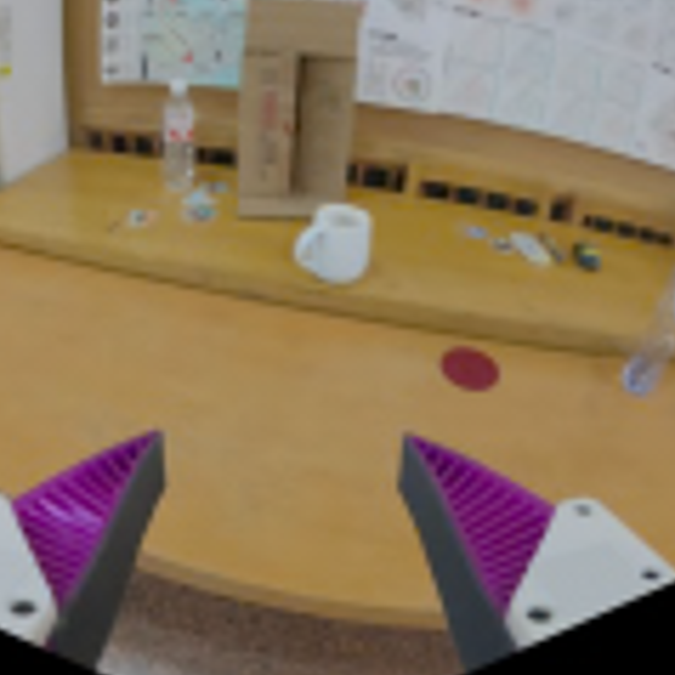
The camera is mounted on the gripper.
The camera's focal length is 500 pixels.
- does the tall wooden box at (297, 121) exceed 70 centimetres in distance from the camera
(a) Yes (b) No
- (a)
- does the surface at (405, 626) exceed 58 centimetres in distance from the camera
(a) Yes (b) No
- (b)
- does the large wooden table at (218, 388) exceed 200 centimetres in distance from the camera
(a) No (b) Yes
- (a)
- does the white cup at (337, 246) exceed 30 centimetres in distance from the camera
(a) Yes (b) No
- (a)
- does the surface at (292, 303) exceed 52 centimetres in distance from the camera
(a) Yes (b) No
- (a)
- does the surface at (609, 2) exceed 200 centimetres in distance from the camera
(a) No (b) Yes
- (a)
